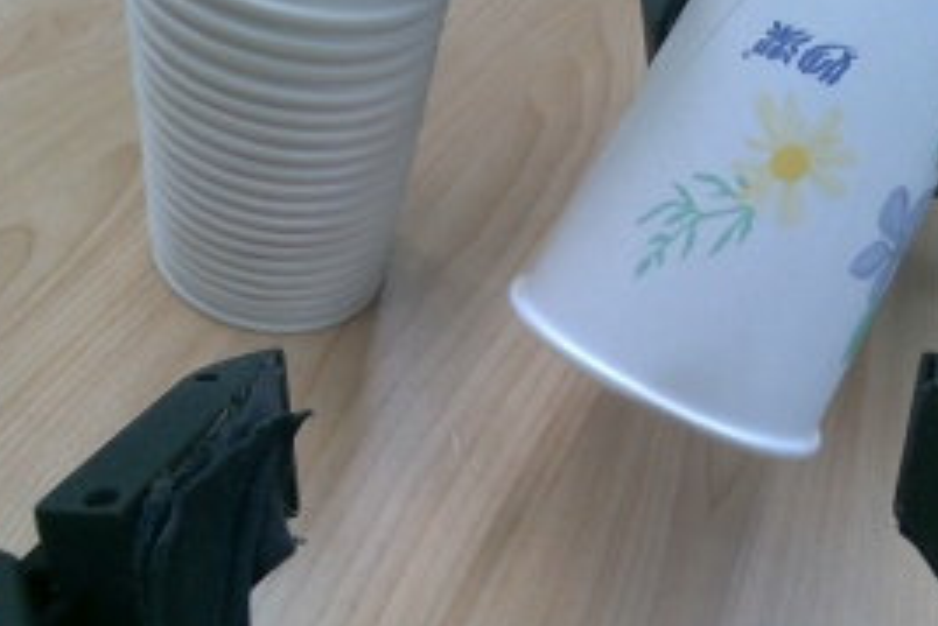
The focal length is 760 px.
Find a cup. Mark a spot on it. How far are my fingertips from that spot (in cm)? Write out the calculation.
Where the fingertips would meet: pixel (588, 394), depth ≈ 11.2 cm
Cup: pixel (705, 285), depth ≈ 12.3 cm
Ahead = object depth - fingertip depth = 12.3 - 11.2 = 1.1 cm
Right of the fingertips ≈ 2.0 cm
Down from the fingertips ≈ -1.7 cm
Total distance = √(ahead² + right² + down²) = √(1.1² + 2.0² + (-1.7)²) = 2.8 cm
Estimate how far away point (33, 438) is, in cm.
18.8
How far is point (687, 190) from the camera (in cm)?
12.4
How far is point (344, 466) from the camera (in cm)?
20.8
